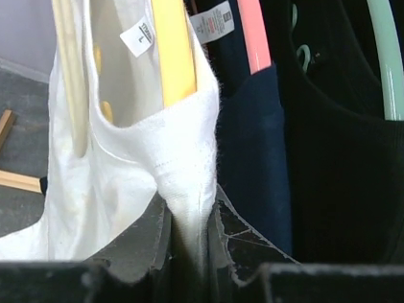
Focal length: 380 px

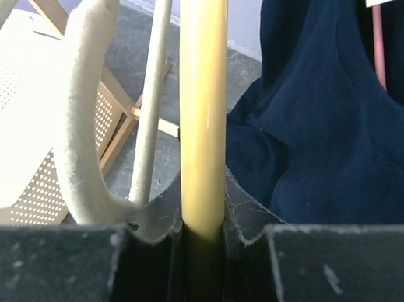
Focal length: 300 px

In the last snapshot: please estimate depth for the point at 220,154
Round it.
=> ~8 centimeters.
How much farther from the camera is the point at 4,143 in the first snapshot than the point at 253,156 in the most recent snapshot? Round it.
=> 20 centimeters.
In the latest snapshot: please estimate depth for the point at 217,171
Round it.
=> ~8 centimeters.
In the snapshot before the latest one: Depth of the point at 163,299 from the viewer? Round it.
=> ~8 centimeters.
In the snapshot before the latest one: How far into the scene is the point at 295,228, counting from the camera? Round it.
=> ~25 centimeters.
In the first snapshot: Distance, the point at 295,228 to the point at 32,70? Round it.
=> ~69 centimeters.
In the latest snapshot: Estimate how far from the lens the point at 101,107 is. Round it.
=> ~55 centimeters.
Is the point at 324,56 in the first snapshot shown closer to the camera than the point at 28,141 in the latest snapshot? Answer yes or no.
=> Yes.
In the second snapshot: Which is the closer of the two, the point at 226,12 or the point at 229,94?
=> The point at 226,12.
